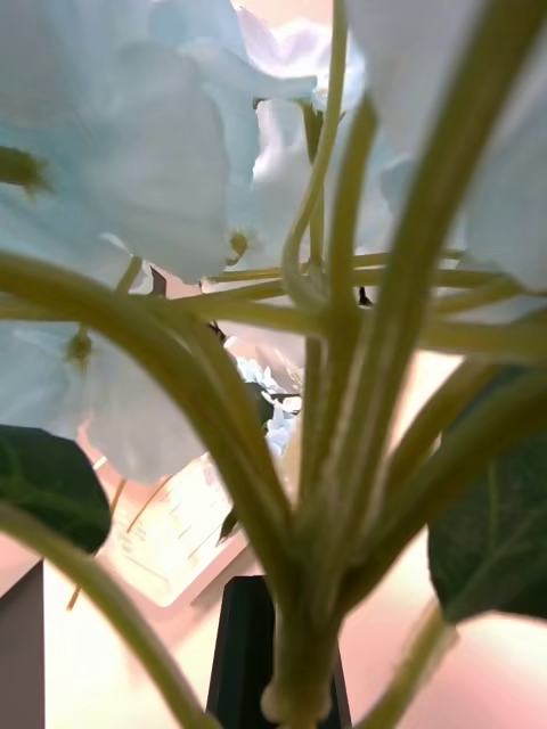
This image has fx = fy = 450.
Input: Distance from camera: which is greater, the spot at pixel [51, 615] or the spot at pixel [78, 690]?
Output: The spot at pixel [51, 615]
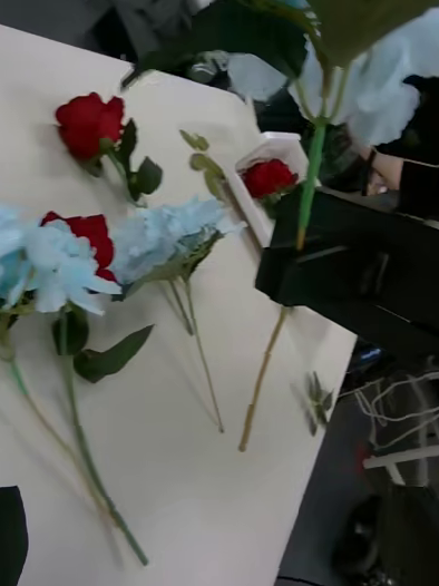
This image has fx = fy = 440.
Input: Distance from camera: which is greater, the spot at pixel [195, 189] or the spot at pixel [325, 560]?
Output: The spot at pixel [325, 560]
